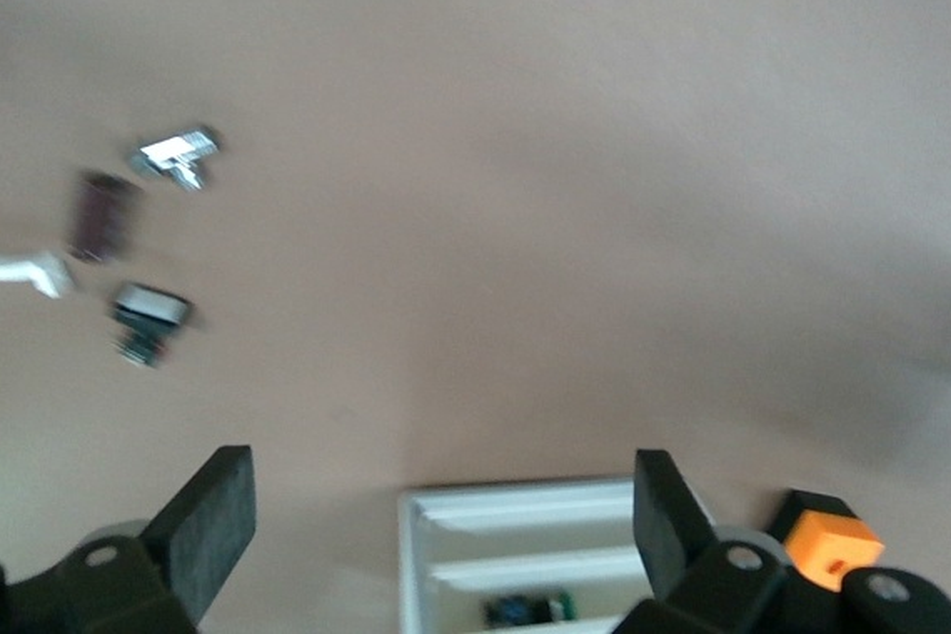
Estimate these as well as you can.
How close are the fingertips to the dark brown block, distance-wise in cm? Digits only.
41.0
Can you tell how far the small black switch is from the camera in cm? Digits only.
49.4
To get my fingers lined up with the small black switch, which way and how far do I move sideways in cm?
left 24.7
